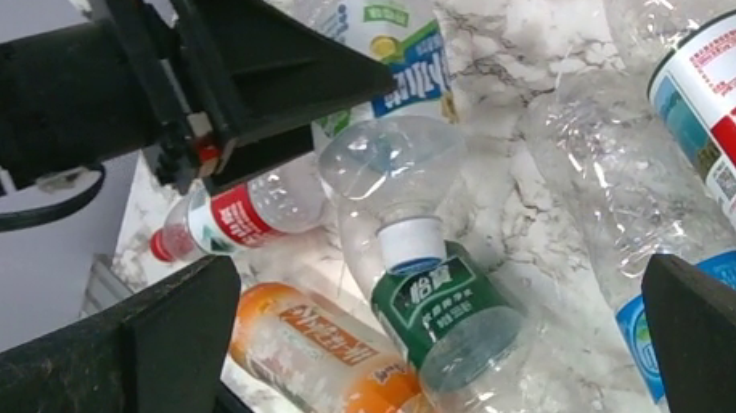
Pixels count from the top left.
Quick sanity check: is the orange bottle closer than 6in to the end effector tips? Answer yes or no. No
